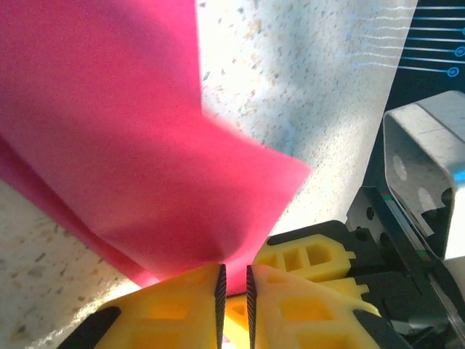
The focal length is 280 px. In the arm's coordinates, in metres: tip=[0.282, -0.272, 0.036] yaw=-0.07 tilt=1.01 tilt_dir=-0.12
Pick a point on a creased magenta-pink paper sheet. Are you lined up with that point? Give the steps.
Creased magenta-pink paper sheet: at (110, 145)
Where the gripper would land if lowered vertically: (191, 255)
Error right in the picture ≈ -0.017 m
Error up in the picture ≈ 0.048 m
Picture right, in the arm's axes = (cos(yaw), sin(yaw)) = (cos(-0.07), sin(-0.07)) = (0.998, -0.070)
Picture up, in the arm's axes = (-sin(yaw), cos(yaw)) = (0.070, 0.998)
Move = error right · picture right + error up · picture up = -0.017 · (0.998, -0.070) + 0.048 · (0.070, 0.998) = (-0.014, 0.049) m
Goal = tip + move = (0.282, -0.272) + (-0.014, 0.049) = (0.268, -0.223) m
Distance to move = √((-0.014)² + 0.049²) = 0.051 m
Lined up (within 0.02 m)? 0.051 ≥ 0.02, so no
